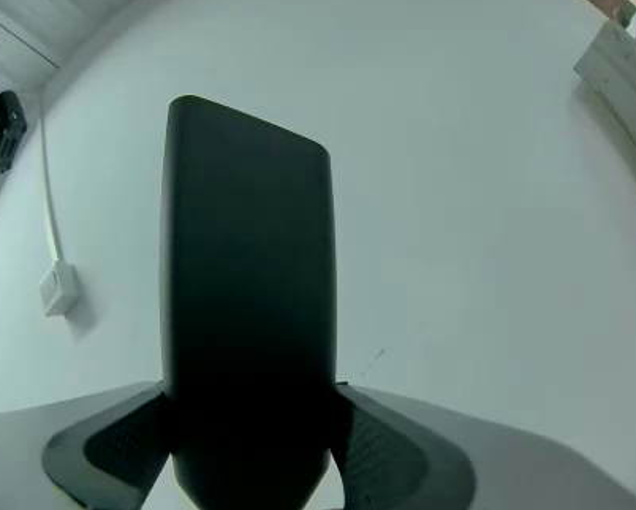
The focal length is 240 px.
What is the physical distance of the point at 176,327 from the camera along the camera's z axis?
0.236ft

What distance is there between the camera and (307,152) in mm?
109

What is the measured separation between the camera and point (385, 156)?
1.089 ft

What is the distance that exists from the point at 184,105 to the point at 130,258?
0.364 metres

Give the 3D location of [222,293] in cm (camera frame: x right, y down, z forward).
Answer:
(-3.5, 1.5, 8.3)

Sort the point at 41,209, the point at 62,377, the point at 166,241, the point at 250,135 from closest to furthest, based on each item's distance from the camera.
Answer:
the point at 166,241 < the point at 250,135 < the point at 62,377 < the point at 41,209

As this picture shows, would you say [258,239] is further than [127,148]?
No

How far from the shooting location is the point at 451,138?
0.332 meters

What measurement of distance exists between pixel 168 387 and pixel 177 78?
61.0 cm

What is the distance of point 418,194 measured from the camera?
12.55 inches

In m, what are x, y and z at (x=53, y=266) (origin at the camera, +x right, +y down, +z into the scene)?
(-0.508, 0.020, 0.286)

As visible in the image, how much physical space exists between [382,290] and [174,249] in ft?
0.860

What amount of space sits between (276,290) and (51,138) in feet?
3.210

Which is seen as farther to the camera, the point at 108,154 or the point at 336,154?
the point at 108,154

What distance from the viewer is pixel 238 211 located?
9.0 cm

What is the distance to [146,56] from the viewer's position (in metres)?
0.443

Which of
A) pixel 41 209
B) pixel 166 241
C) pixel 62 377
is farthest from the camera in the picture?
pixel 41 209

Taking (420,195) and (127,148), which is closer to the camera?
(420,195)

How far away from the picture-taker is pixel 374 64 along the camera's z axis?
1.207 ft

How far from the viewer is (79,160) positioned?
0.385m

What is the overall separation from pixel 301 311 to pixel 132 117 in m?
0.602

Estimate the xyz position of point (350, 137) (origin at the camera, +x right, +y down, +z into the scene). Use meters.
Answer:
(0.053, -0.172, 0.341)

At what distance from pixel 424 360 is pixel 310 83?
44.8 cm
